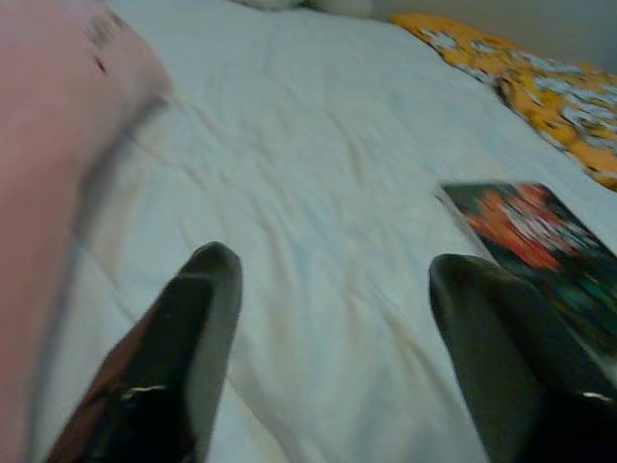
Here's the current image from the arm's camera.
Comparing the spot at pixel x=586, y=246 with the pillow at x=44, y=130, the nearer to the camera is the pillow at x=44, y=130.
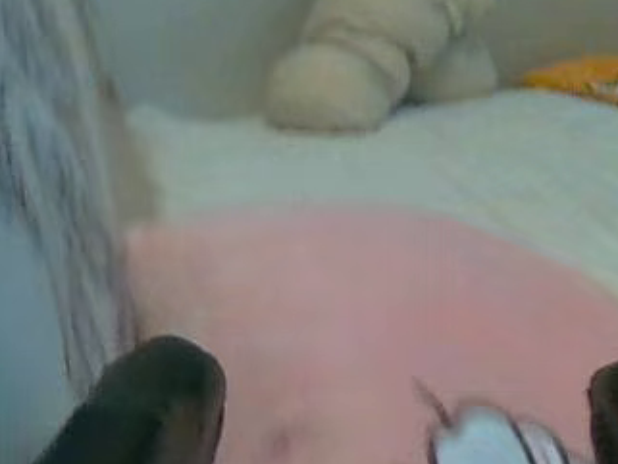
Comparing the spot at pixel x=262, y=436 with the spot at pixel x=176, y=187, the nearer to the camera is the spot at pixel x=262, y=436.
